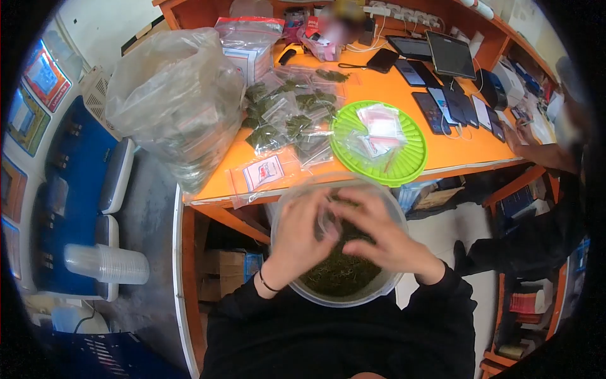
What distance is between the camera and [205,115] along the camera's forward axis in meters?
0.30

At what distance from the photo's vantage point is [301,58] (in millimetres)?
575

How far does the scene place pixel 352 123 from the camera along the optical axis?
44.9 centimetres

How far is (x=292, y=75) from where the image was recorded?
47.7cm

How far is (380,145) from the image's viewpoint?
411mm

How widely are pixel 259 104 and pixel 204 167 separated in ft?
0.68

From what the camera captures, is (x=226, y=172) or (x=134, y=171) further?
(x=134, y=171)

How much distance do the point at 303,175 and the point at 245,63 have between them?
0.34 metres

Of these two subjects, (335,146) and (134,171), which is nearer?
(335,146)

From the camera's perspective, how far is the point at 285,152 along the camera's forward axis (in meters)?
0.43

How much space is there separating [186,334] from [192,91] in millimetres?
499

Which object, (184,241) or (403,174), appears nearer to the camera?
(403,174)

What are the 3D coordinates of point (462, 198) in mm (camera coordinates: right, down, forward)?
(1068, 64, 933)

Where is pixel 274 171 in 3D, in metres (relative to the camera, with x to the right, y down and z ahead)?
(-0.051, -0.034, 0.407)

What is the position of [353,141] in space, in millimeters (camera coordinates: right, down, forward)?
(123, -104, 421)

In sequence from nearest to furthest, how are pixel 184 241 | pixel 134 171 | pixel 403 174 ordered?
pixel 403 174 < pixel 184 241 < pixel 134 171

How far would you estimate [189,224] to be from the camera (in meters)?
0.45

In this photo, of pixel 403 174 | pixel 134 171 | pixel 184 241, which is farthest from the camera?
pixel 134 171

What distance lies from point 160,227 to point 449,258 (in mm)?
1586

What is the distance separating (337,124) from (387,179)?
6.85 inches

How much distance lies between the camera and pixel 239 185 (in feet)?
1.34

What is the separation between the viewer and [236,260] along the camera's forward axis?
0.79 meters

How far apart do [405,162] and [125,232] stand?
0.79 metres
